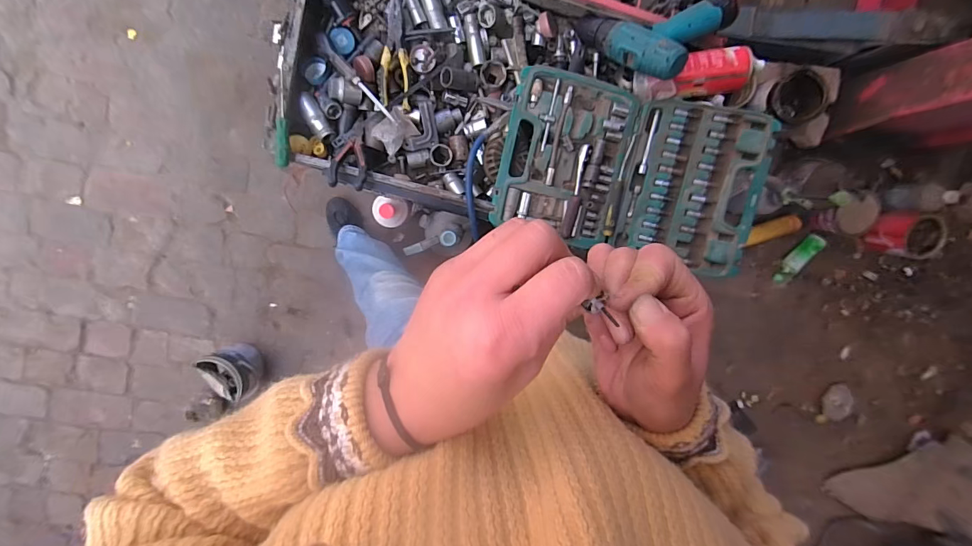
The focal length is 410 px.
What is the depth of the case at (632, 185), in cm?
62.3
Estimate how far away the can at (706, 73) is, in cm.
63.3
